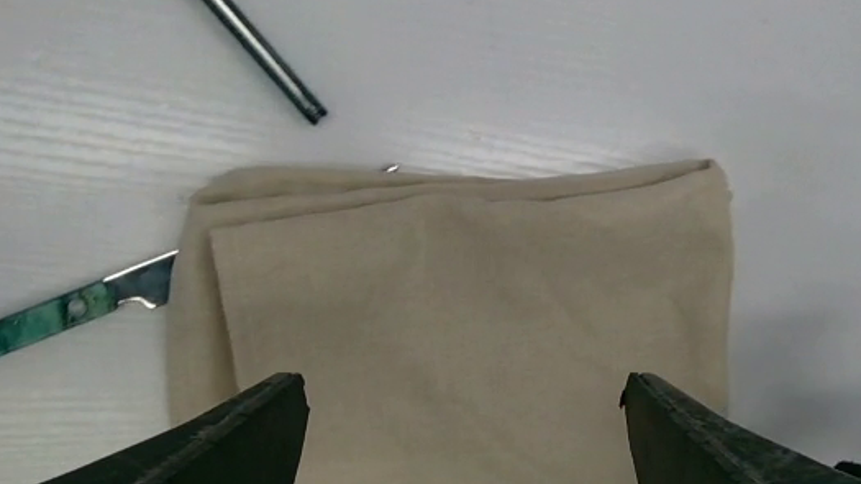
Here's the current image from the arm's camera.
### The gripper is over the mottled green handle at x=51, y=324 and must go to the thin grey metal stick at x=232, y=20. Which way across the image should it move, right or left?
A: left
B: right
B

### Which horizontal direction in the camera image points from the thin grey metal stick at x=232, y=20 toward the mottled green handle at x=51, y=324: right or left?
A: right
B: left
B

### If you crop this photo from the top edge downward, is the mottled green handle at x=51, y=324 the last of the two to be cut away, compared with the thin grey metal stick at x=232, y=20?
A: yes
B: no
A

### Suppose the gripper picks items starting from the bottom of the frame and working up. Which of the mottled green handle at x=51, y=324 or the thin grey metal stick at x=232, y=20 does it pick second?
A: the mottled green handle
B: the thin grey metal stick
B

